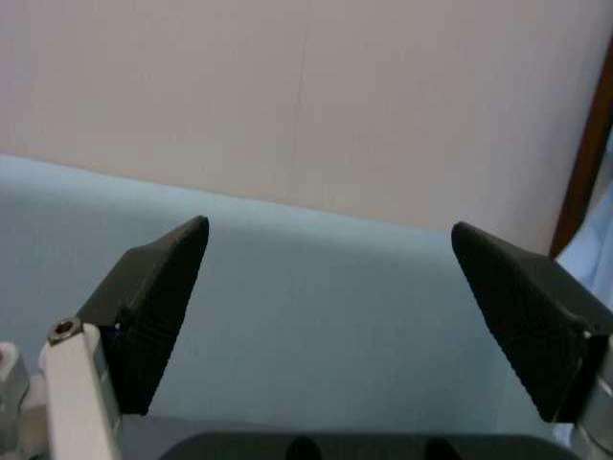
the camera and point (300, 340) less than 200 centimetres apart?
yes
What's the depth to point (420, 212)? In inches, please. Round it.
About 32 inches from the camera.
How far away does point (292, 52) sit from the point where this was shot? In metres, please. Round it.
Point (292, 52) sits about 0.70 metres away.
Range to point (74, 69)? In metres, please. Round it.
About 0.66 metres.
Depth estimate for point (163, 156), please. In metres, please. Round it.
About 0.72 metres.
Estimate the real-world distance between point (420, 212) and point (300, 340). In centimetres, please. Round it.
Roughly 39 centimetres.
